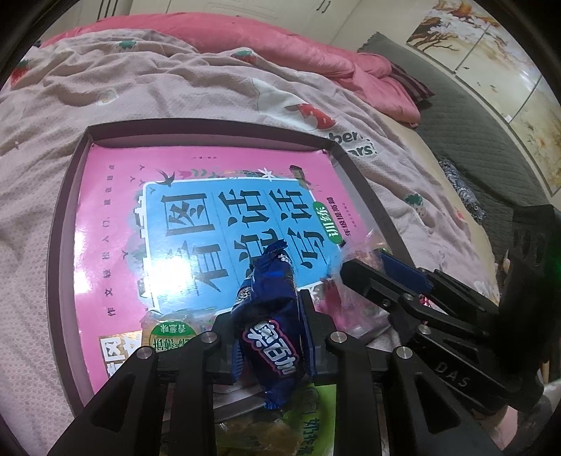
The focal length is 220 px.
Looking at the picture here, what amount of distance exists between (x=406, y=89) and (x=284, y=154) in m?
1.503

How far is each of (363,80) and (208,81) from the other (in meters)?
0.886

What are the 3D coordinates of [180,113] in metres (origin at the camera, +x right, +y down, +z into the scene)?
(-0.115, -0.152, 0.210)

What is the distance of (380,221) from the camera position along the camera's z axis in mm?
236

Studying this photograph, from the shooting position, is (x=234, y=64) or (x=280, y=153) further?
(x=234, y=64)

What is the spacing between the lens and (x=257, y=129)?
0.708ft

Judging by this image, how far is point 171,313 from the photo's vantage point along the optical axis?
0.367ft

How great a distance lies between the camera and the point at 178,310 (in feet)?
0.391

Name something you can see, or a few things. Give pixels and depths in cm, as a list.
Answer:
- blue snack packet (270,336): 8.2 cm
- dark-rimmed tray (210,125): 18.8 cm

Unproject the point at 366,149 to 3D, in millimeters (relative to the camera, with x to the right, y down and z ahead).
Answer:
(152, -153, 321)

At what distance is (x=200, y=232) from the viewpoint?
153mm

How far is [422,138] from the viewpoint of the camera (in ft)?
3.758

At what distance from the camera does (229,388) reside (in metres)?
0.100

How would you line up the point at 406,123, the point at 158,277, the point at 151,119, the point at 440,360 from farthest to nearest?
the point at 406,123 > the point at 151,119 > the point at 158,277 > the point at 440,360

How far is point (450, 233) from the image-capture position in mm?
352

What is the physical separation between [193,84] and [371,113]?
0.439 m

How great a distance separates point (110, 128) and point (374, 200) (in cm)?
29.4
